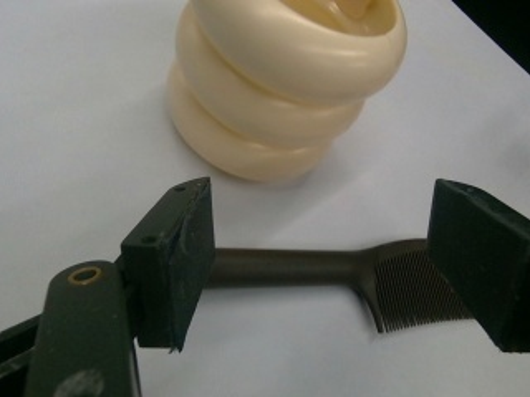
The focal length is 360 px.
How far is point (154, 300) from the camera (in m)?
0.072
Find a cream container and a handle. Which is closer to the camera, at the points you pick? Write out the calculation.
Cream container: at (284, 62), depth ≈ 13.4 cm
Handle: at (247, 268), depth ≈ 16.8 cm
Comparison: 13.4 < 16.8
Closer: cream container
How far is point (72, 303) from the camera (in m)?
0.062
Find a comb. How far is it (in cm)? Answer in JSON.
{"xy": [388, 272], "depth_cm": 20.7}
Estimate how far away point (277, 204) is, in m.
0.210
